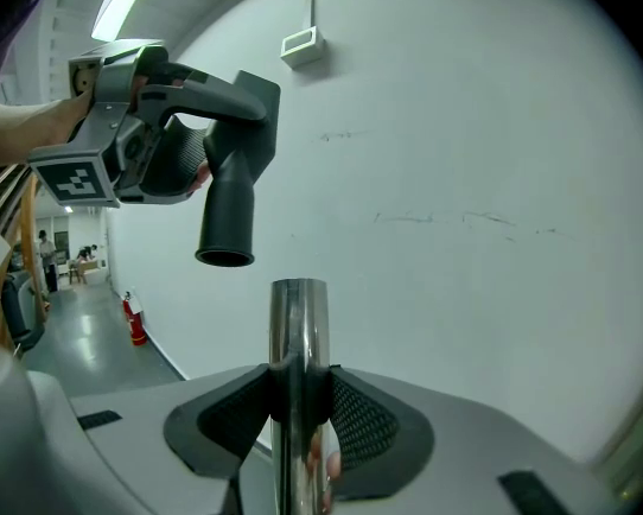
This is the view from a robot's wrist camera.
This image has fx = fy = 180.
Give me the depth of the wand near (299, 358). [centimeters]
9.0 centimeters.
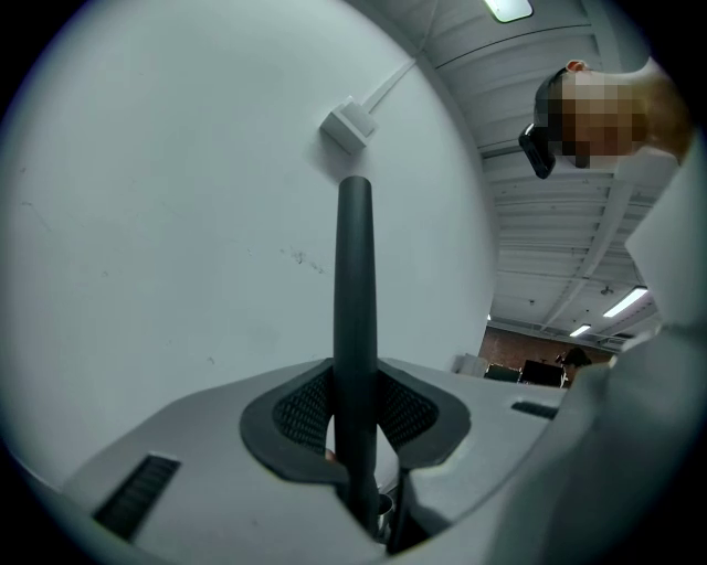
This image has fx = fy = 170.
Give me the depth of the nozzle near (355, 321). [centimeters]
9.9 centimeters.
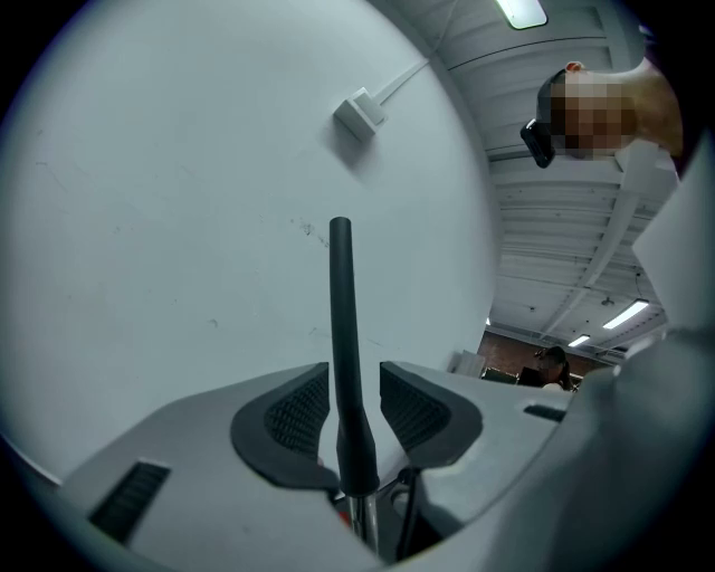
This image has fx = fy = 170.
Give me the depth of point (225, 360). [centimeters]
20.2 centimeters.
